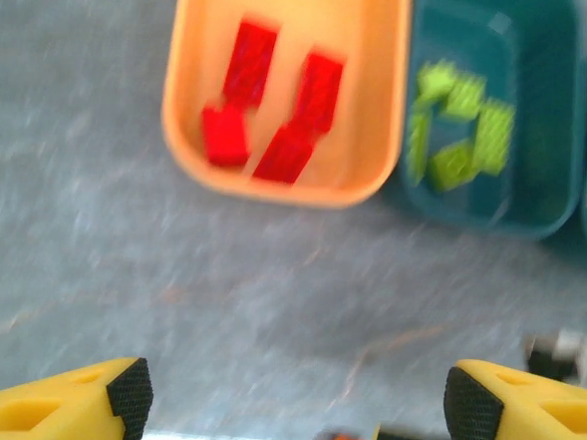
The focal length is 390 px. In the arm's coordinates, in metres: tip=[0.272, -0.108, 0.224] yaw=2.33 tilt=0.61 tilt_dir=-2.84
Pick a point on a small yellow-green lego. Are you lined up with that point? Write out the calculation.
Small yellow-green lego: pixel (493, 134)
Where the gripper would land if lowered vertically: (217, 303)
Error right in the picture ~ 0.258 m
Error up in the picture ~ 0.152 m
Picture right, in the arm's axes = (cos(yaw), sin(yaw)) = (cos(2.33), sin(2.33)) = (-0.688, 0.725)
Picture up, in the arm's axes = (-sin(yaw), cos(yaw)) = (-0.725, -0.688)
Move = error right * picture right + error up * picture up = 0.258 * (-0.688, 0.725) + 0.152 * (-0.725, -0.688) = (-0.288, 0.082) m
New position = tip + move = (0.272, -0.108) + (-0.288, 0.082) = (-0.016, -0.026) m
Length of the move = sqrt((-0.288)**2 + 0.082**2) = 0.299 m
Lined up (within 0.02 m)? 0.299 >= 0.02, so no
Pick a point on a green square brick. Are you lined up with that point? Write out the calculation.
Green square brick: pixel (462, 106)
Where the gripper would land if lowered vertically: (217, 303)
Error right in the picture ~ 0.216 m
Error up in the picture ~ 0.171 m
Picture right, in the arm's axes = (cos(yaw), sin(yaw)) = (cos(2.33), sin(2.33)) = (-0.688, 0.725)
Picture up, in the arm's axes = (-sin(yaw), cos(yaw)) = (-0.725, -0.688)
Move = error right * picture right + error up * picture up = 0.216 * (-0.688, 0.725) + 0.171 * (-0.725, -0.688) = (-0.273, 0.039) m
New position = tip + move = (0.272, -0.108) + (-0.273, 0.039) = (-0.001, -0.069) m
Length of the move = sqrt((-0.273)**2 + 0.039**2) = 0.276 m
Lined up (within 0.02 m)? 0.276 >= 0.02, so no
